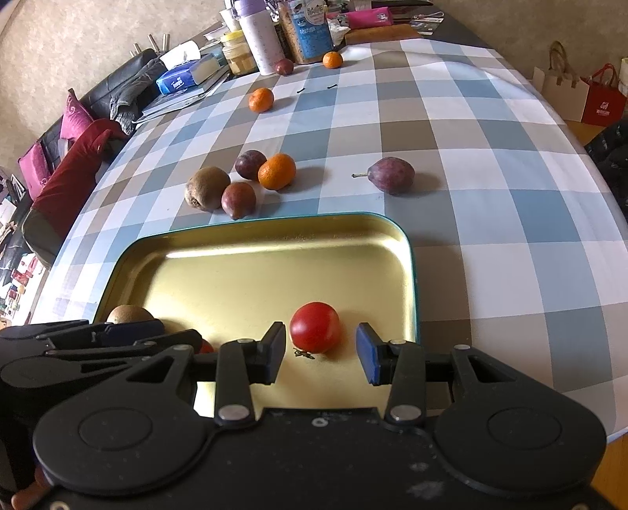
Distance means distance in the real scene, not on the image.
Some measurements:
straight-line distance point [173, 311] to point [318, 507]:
10.3 inches.
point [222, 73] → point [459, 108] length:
23.9 inches.
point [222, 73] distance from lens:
24.6 inches.
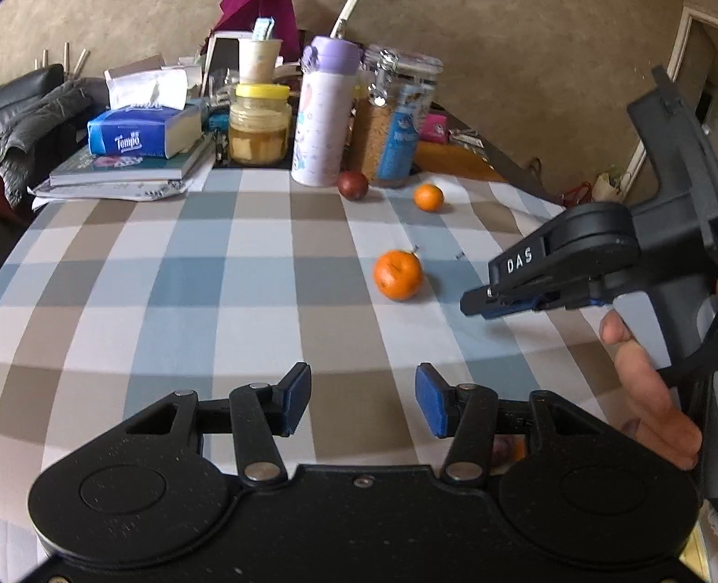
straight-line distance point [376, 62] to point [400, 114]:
2.8 inches.
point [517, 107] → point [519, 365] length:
67.8 inches.
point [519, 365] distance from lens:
10.5 inches.
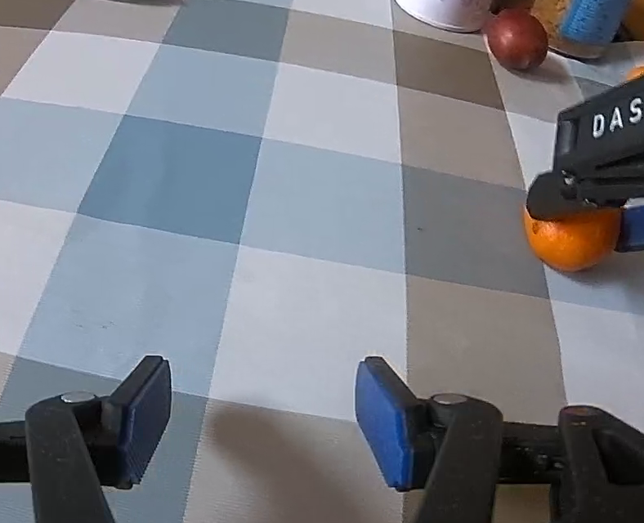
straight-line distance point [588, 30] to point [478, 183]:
7.1 inches.
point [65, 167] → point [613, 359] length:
9.2 inches.
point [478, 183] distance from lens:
10.8 inches.
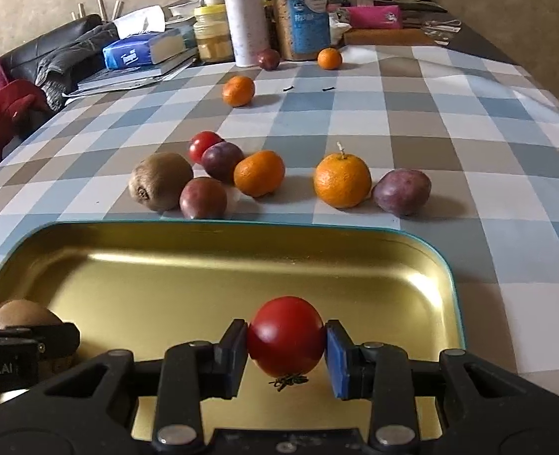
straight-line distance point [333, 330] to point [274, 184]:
7.1 inches.
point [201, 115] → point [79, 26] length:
66.4 inches.
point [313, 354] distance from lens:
5.0 inches.
